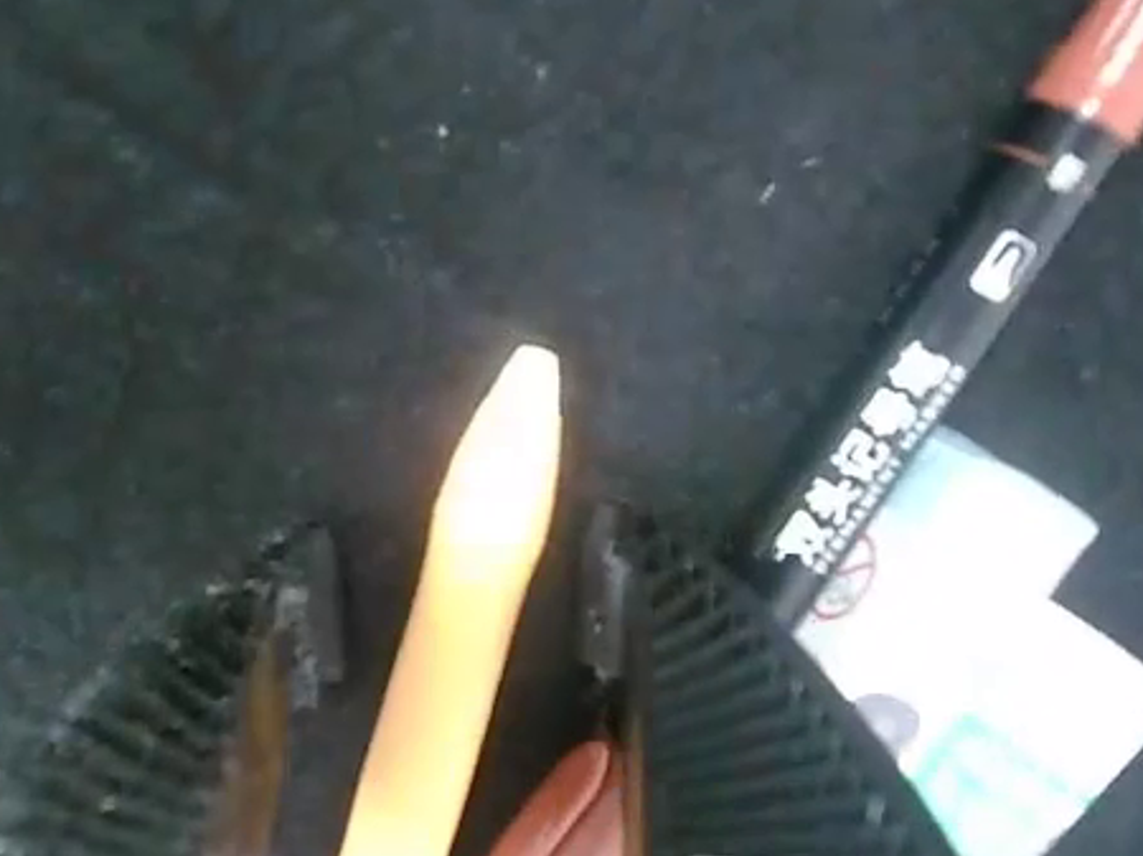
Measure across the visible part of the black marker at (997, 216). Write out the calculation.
Physical size ~ 1.1 cm
Edge pixels: (963, 193), (1050, 254)
Size in the image = sqrt((1050 - 963)**2 + (254 - 193)**2) = 106 px
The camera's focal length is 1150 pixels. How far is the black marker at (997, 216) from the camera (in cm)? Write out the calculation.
Distance from the camera = focal length * physical size / size in the image = 1150 * 1.1 / 106 = 11.9 cm
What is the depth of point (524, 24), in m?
0.119
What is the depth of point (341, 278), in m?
0.124
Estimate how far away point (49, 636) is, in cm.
13.6
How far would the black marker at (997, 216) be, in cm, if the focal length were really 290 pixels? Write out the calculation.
Distance from the camera = focal length * physical size / size in the image = 290 * 1.1 / 106 = 3.0 cm
